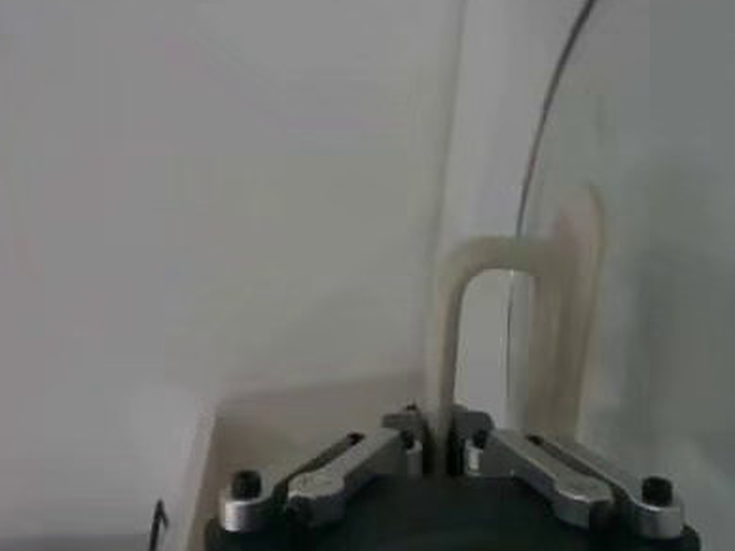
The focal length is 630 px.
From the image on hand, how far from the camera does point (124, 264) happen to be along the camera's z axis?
20.71 inches

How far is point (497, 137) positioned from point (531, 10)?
3.14 inches

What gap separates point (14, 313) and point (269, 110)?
273 millimetres

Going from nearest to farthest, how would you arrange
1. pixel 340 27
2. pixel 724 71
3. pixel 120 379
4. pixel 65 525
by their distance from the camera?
pixel 724 71 < pixel 340 27 < pixel 120 379 < pixel 65 525

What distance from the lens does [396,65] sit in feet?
1.57

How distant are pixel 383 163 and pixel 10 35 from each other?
0.930 feet

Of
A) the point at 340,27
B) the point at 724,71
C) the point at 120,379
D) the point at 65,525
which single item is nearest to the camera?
the point at 724,71

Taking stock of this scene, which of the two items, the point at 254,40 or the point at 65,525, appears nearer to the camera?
the point at 254,40

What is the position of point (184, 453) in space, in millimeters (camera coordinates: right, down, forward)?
(-171, 167, 602)

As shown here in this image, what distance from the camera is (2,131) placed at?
1.568ft

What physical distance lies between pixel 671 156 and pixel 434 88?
31.5cm

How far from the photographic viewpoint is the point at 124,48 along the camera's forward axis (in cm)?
46.2

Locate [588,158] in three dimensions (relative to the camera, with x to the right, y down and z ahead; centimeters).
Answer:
(9.2, -4.9, 25.2)

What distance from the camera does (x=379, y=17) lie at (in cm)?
46.5

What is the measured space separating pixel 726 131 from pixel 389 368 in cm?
44.4

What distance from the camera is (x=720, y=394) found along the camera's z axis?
0.559 feet

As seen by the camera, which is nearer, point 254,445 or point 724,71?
point 724,71

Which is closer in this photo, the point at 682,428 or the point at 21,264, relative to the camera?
the point at 682,428

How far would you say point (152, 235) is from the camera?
519 mm

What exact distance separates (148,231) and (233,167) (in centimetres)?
8.9

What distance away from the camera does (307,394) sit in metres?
0.59

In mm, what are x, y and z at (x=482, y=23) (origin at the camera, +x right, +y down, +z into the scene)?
(79, -172, 417)

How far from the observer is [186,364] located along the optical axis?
567mm
